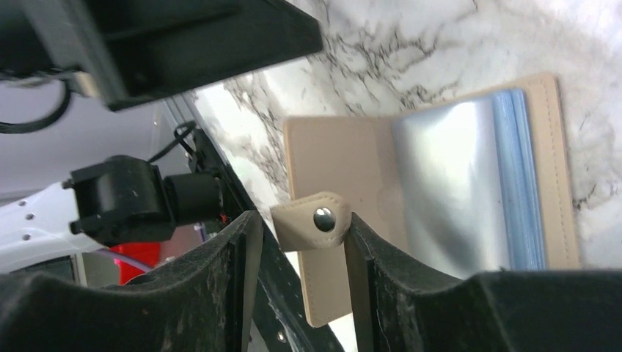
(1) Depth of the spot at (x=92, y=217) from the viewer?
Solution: 0.294 m
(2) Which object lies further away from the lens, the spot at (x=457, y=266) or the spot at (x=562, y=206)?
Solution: the spot at (x=457, y=266)
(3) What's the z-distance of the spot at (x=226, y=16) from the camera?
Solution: 0.121 m
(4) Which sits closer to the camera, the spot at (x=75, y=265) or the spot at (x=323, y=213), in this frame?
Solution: the spot at (x=323, y=213)
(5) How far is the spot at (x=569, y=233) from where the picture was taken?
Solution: 0.138 m
